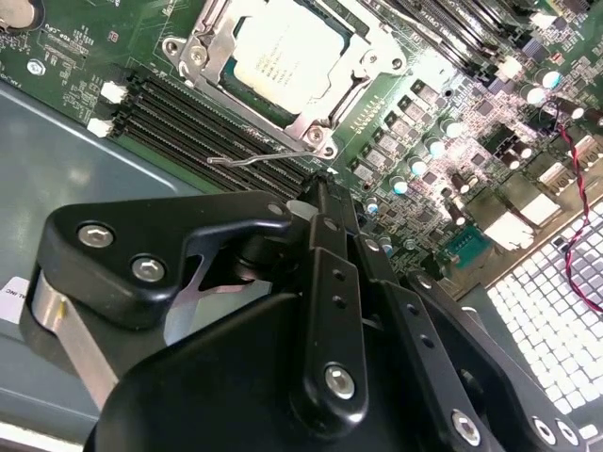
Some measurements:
### Is it the surface at [421, 436] or the surface at [87, 91] that's farther from the camera?
the surface at [87, 91]

### Say the depth of the cpu at [282, 58].
roughly 6.9 inches

### Is the surface at [463, 413] more in the foreground than the surface at [444, 132]?
yes

### What's the as-the-crow-flies distance from the cpu at [282, 58] to the motherboard at [443, 122]?
roughly 3.6 inches

### Along the optical axis, what's the offset from the surface at [359, 252] to the motherboard at [443, 122]?
roughly 3.1 inches

### So how far away from us is the surface at [458, 169] in this picture?
roughly 8.5 inches

### Can you tell how far the surface at [444, 129] is from the camera?
roughly 7.8 inches

### Give me the direct distance from the surface at [359, 252] to the surface at [463, 413].
roughly 2.3 inches

